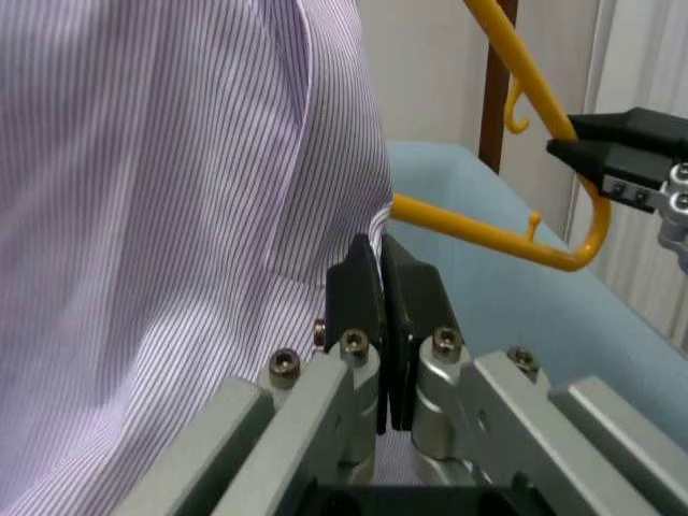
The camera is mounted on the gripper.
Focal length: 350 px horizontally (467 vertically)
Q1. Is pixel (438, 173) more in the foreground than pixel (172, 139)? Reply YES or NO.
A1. NO.

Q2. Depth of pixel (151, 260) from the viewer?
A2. About 0.158 m.

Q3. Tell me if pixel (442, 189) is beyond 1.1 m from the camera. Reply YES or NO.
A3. NO.

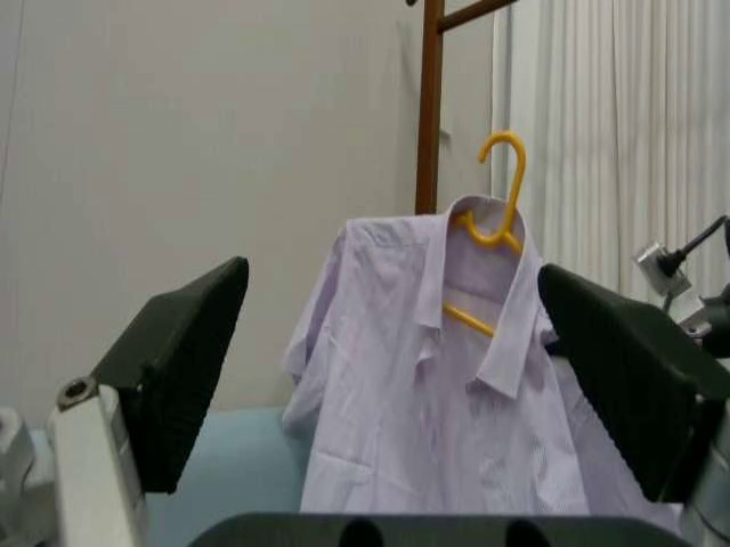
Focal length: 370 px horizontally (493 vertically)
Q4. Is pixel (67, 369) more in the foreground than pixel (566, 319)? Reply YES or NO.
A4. NO.

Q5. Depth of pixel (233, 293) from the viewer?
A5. About 0.113 m.

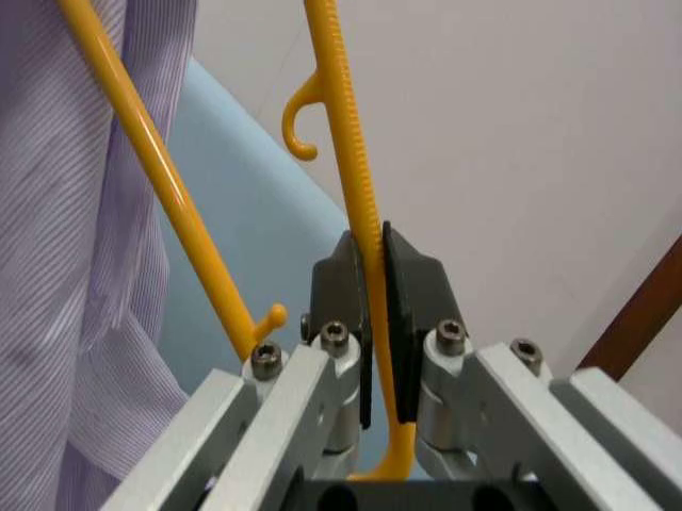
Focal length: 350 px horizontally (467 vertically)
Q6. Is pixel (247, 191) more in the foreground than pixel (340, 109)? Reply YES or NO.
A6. NO.

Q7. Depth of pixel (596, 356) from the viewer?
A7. About 0.555 m.

